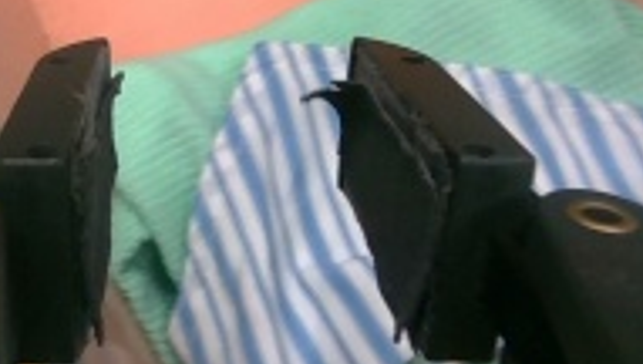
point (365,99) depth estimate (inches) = 4.2
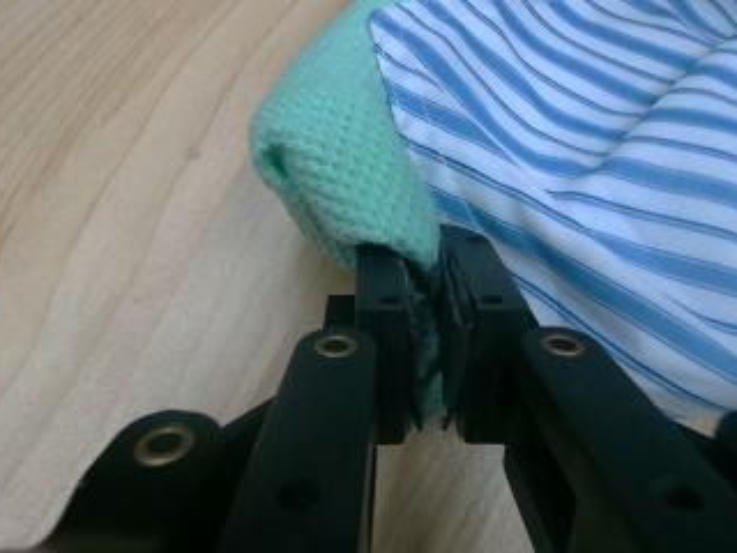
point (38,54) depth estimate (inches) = 5.6
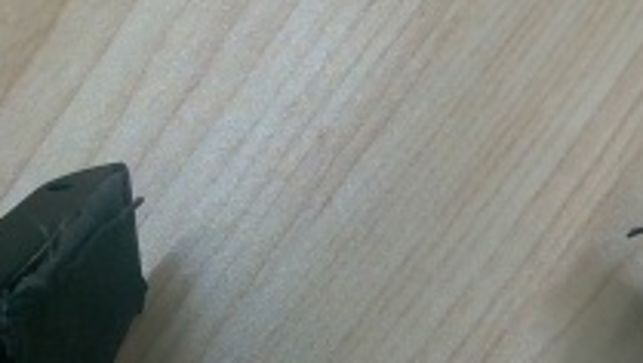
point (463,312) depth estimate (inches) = 3.9
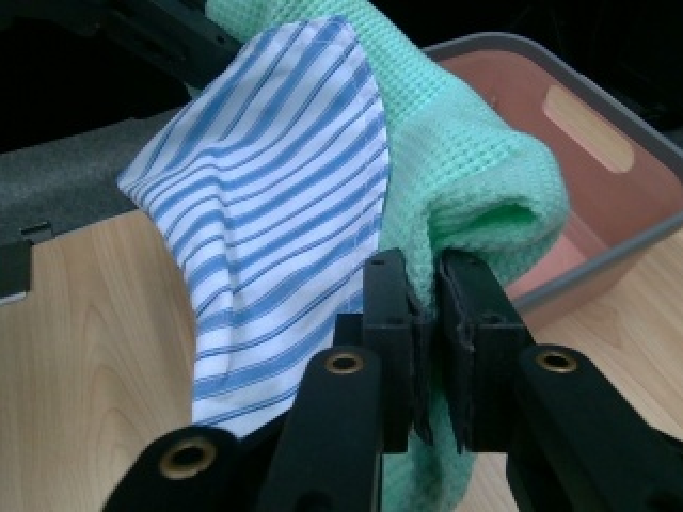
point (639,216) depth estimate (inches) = 11.1
